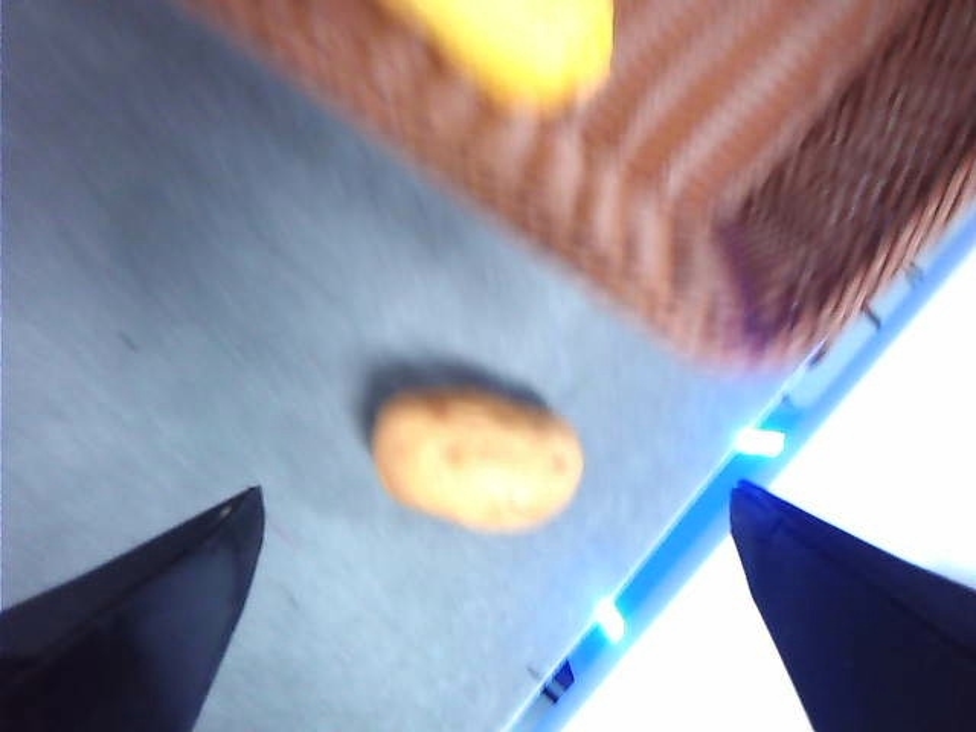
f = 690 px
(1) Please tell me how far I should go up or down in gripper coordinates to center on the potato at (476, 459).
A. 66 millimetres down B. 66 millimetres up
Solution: A. 66 millimetres down
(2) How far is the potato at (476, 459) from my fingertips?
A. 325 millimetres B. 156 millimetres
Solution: B. 156 millimetres
